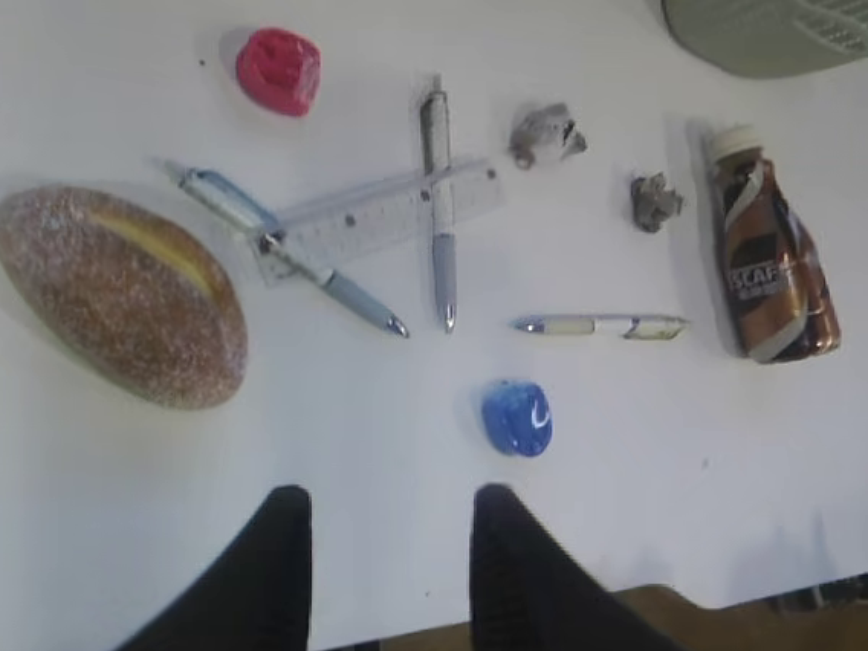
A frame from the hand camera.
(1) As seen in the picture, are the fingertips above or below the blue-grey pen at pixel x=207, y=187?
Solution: Below.
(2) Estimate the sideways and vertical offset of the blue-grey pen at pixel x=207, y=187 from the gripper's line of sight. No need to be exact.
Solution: Left by 8 cm, up by 1 cm.
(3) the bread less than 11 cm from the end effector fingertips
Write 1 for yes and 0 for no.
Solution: 0
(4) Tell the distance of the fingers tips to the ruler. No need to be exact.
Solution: Approx. 28 cm.
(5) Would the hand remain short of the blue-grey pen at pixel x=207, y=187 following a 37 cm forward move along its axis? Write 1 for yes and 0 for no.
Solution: 0
